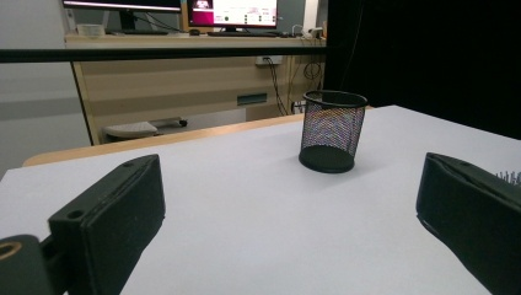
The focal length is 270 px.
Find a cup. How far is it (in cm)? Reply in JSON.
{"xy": [336, 107], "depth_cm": 33.2}
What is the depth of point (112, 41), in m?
1.188
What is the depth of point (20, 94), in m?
1.095
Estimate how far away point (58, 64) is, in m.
1.119
